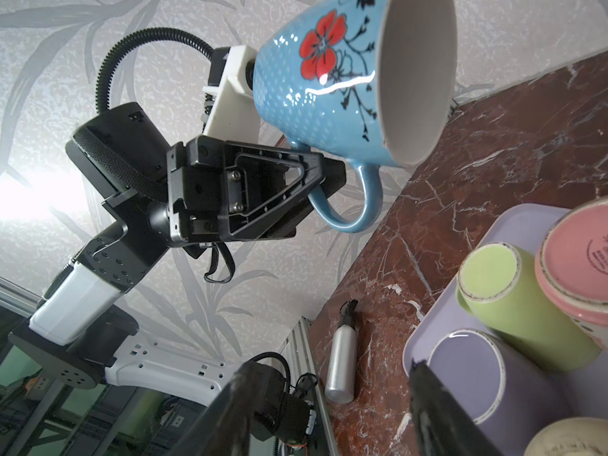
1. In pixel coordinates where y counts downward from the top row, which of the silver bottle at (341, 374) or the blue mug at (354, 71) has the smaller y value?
the blue mug
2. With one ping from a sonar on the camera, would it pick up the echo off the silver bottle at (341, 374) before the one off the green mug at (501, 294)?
no
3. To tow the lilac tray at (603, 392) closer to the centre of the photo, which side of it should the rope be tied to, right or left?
left
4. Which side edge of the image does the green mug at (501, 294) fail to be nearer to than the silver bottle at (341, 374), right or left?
left
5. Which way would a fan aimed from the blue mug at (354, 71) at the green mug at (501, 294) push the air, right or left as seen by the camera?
right
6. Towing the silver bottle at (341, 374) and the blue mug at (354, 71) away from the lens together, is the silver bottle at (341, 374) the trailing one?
no
